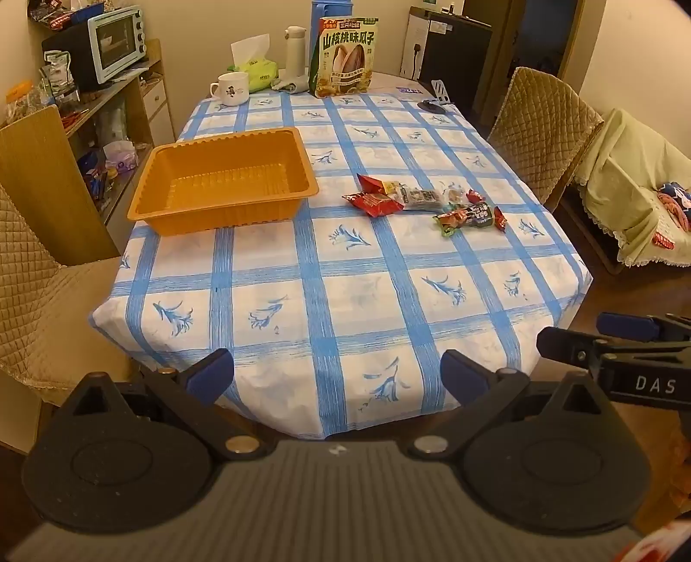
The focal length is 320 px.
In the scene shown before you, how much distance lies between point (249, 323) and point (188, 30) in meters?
1.528

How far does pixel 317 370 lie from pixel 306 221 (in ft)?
0.759

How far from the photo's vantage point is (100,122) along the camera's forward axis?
101.7 centimetres

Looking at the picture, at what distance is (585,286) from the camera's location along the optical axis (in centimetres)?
48.3

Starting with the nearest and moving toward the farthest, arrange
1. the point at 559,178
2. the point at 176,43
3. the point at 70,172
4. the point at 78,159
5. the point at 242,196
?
the point at 242,196, the point at 70,172, the point at 559,178, the point at 78,159, the point at 176,43

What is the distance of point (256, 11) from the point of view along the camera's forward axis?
3.546 feet

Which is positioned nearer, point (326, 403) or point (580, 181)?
point (326, 403)

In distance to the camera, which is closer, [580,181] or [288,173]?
[288,173]

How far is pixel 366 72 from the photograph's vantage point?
0.822 metres

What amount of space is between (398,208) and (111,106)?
132.0 cm

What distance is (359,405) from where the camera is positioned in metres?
0.320

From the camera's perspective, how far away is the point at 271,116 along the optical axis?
716 millimetres

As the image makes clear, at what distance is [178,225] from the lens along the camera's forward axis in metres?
0.421

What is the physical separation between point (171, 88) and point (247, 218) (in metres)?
1.417

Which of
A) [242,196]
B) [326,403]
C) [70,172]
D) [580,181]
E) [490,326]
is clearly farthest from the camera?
[580,181]

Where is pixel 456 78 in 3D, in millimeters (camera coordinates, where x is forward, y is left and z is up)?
(1146, -520, 845)

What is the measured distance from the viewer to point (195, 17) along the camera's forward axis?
3.396ft

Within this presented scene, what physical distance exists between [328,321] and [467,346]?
0.170 meters

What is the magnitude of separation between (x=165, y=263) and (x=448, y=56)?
1.324 m

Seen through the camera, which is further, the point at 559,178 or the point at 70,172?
the point at 559,178

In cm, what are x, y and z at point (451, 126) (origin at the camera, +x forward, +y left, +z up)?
(77.0, -31.2, 39.6)

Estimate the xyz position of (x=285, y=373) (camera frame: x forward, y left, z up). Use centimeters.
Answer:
(32.4, 5.4, -10.5)

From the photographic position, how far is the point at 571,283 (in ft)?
1.455
